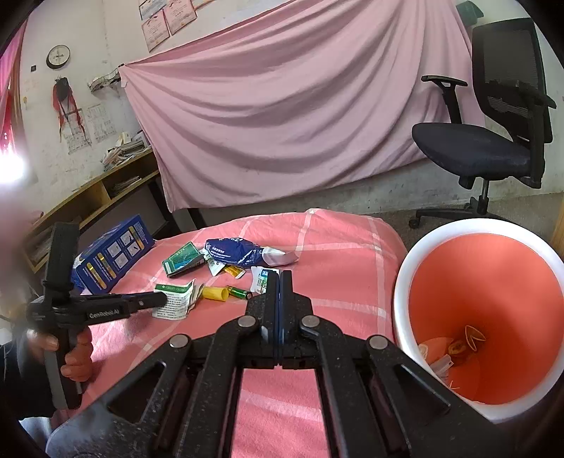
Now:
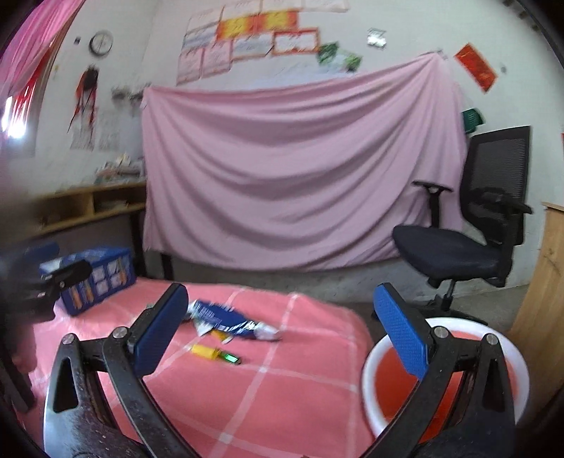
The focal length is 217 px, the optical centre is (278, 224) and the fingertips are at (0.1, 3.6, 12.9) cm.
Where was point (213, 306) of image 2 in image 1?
[223, 242]
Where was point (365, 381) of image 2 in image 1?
[396, 299]
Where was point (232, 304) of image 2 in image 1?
[245, 235]
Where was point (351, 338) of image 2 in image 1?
[378, 249]
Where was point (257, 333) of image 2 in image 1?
[267, 260]
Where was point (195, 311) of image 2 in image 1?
[207, 252]
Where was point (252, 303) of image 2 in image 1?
[266, 229]
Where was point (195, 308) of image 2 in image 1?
[206, 249]
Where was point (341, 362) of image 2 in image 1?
[366, 278]
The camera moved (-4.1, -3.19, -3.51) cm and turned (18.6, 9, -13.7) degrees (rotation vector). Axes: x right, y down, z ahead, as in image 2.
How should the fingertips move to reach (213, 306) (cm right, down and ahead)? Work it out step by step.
Match in image 1: (223, 242)
Lens distortion: too large to triangulate
Depth by eye ≈ 30.5 cm
Right of the camera ≈ -9.8 cm
Down from the camera ≈ 12.5 cm
Offset = (right, down, depth) - fingertips = (-9.8, 12.5, 30.5) - (0.1, 3.6, 12.9) = (-9.9, 8.9, 17.6) cm
Between the fingers? no
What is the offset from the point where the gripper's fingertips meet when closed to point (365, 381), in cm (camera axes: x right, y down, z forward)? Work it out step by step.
Match in image 1: (396, 299)
Lens distortion: too large to triangulate
Depth by eye ≈ 19.2 cm
Right of the camera ≈ 10.3 cm
Down from the camera ≈ 18.6 cm
Offset = (right, down, depth) - fingertips = (10.3, 18.6, 19.2) - (0.1, 3.6, 12.9) = (10.2, 15.0, 6.3) cm
Between the fingers? no
